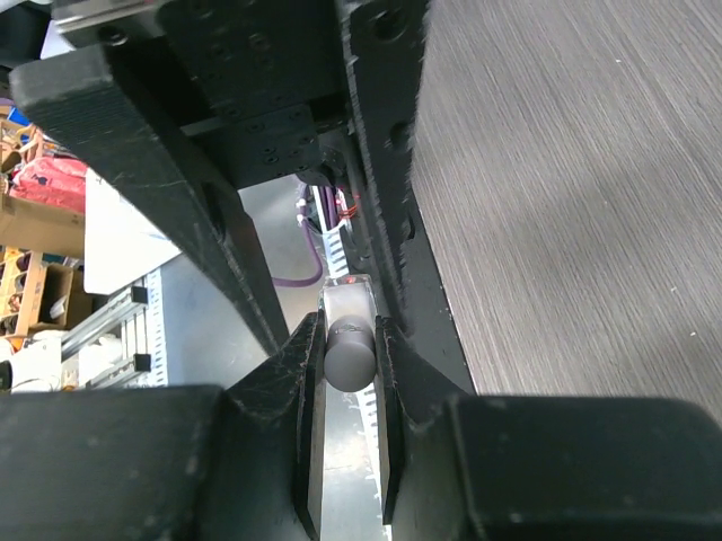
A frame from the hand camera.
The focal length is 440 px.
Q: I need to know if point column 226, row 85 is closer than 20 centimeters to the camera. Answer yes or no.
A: Yes.
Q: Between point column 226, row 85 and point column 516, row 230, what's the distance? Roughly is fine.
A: About 33 centimeters.
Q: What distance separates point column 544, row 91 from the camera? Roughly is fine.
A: About 41 centimeters.
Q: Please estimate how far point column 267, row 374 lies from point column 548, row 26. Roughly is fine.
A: About 46 centimeters.
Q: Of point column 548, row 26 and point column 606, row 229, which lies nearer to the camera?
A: Point column 606, row 229.
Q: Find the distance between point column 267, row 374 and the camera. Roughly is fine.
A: About 9 centimeters.
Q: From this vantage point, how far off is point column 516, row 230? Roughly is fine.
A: About 40 centimeters.
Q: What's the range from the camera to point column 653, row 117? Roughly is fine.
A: About 35 centimeters.
